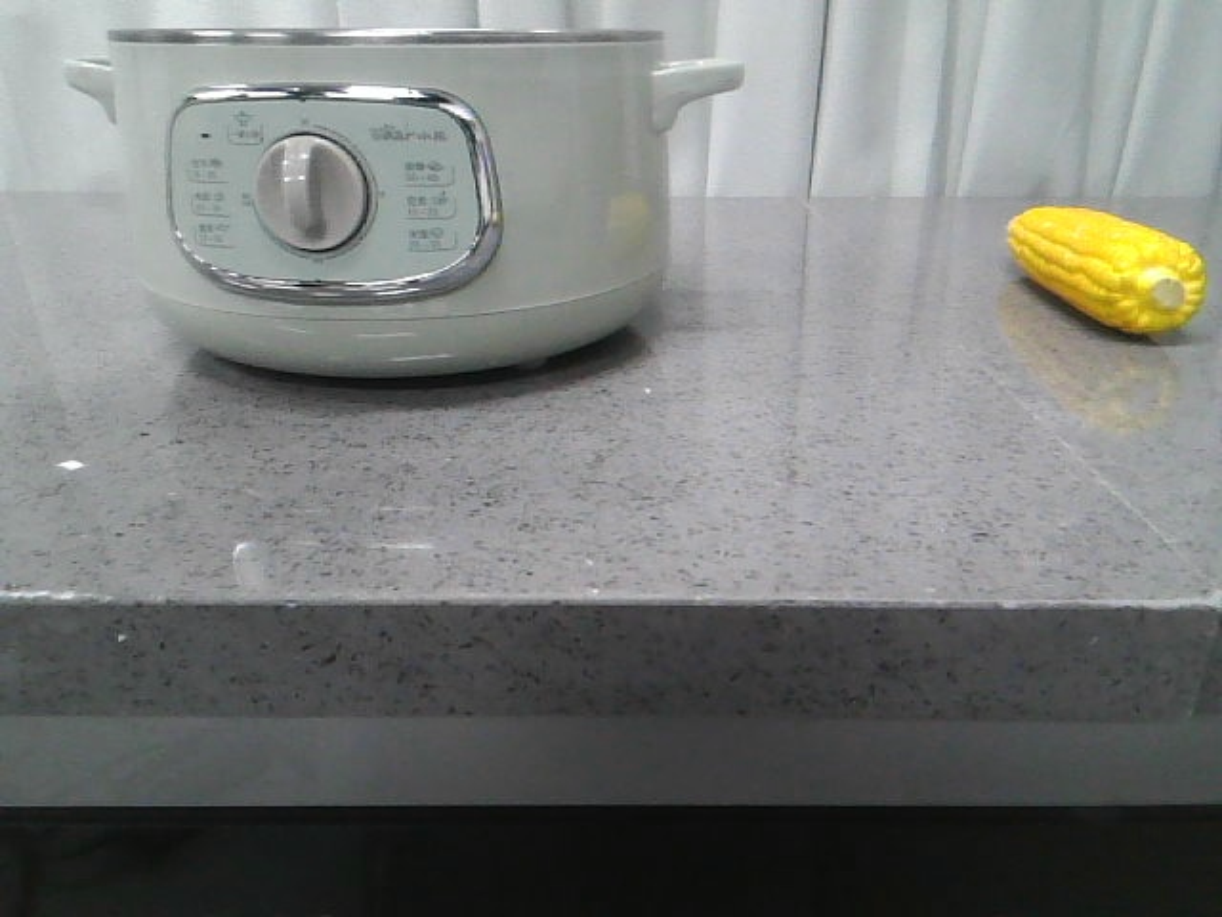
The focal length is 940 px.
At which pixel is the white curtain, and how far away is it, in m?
(829, 98), 0.800 m
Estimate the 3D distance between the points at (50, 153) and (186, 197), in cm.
61.7
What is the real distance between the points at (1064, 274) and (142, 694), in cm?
43.7
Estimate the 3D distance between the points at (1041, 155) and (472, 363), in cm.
65.6
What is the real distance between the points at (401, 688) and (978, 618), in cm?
15.8
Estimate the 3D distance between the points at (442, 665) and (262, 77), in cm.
21.3
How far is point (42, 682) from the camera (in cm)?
26.1
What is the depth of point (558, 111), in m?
0.35
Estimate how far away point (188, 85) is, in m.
0.34
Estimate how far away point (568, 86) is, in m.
0.35
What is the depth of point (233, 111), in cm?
32.5
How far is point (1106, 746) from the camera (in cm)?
29.4
